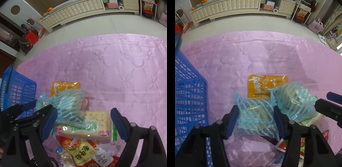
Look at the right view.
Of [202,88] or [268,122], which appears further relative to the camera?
[202,88]

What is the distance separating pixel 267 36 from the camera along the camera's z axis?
0.20 m

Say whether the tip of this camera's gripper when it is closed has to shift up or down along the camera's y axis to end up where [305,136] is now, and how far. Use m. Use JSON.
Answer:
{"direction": "down", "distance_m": 0.018}

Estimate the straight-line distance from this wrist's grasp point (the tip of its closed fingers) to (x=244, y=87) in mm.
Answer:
48

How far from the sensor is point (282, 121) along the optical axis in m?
0.08

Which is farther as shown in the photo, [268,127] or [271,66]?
[271,66]

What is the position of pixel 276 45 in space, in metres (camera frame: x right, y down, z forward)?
(0.049, -0.103, 0.196)

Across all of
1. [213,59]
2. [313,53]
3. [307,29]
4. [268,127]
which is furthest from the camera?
[307,29]

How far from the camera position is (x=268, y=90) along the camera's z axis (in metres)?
0.16

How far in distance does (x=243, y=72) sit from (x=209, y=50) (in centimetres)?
12.5

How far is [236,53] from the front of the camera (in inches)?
7.07

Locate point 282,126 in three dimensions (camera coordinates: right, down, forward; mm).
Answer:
(26, 44, 72)

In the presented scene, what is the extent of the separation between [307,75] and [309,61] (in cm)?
5.2

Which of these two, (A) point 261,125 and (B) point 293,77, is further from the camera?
(B) point 293,77

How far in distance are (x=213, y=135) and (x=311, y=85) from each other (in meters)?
0.22

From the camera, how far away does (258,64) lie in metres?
0.18

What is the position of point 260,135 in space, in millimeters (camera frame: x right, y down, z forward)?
(5, 106, 136)

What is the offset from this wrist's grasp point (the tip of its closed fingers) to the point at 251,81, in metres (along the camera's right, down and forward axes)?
(-0.008, -0.043, 0.035)

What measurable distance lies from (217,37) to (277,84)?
21.8 cm

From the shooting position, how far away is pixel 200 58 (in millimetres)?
168

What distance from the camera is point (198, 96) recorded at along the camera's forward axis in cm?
14.1

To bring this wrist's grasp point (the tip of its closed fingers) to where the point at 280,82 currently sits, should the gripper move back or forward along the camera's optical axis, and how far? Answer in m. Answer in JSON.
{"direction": "forward", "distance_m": 0.040}

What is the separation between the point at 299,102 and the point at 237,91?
0.389 ft

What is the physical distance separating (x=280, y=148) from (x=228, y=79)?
0.601 feet

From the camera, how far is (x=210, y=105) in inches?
5.57

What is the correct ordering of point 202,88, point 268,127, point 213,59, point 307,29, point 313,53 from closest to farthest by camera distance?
point 268,127, point 202,88, point 213,59, point 313,53, point 307,29

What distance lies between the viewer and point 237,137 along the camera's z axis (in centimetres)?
13.1
